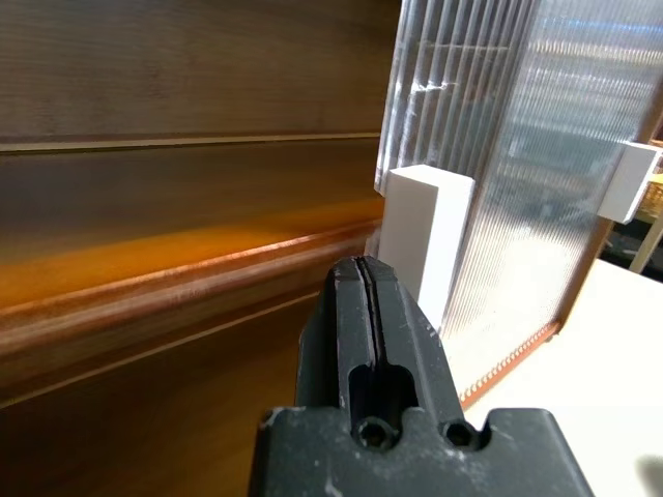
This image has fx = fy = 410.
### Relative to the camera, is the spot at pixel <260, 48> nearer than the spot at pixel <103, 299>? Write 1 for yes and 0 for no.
0

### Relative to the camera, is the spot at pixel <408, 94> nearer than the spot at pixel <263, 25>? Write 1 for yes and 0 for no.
1

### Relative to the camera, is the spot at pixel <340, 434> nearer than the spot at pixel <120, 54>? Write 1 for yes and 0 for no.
1

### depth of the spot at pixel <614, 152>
12.0 inches.

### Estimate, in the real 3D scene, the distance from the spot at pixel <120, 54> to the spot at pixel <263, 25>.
3.9 inches.

